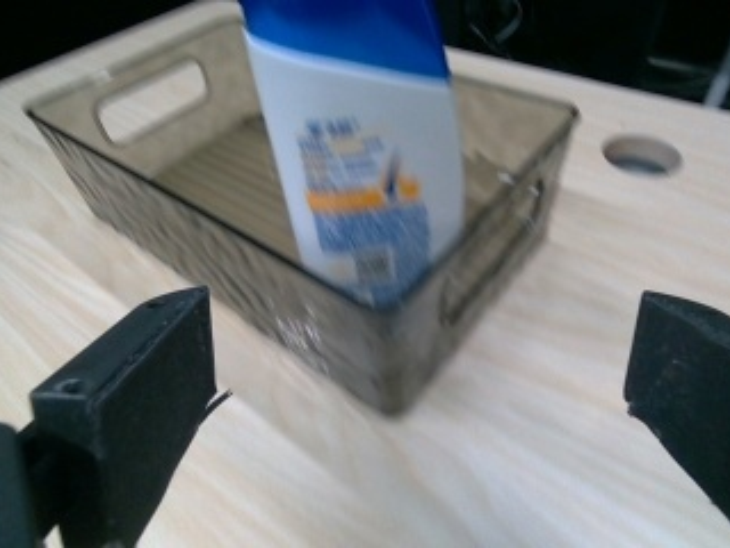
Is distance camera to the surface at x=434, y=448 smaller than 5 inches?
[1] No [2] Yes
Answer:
1
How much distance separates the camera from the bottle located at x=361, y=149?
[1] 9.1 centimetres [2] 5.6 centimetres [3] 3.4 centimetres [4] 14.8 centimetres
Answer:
4
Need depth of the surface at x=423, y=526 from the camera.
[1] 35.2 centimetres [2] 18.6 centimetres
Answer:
2
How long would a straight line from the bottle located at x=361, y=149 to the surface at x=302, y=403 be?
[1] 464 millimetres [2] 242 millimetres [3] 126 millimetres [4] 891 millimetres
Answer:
3
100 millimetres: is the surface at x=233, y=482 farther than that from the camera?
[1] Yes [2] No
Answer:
1
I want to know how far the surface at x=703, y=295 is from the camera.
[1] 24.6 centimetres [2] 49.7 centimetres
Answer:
1
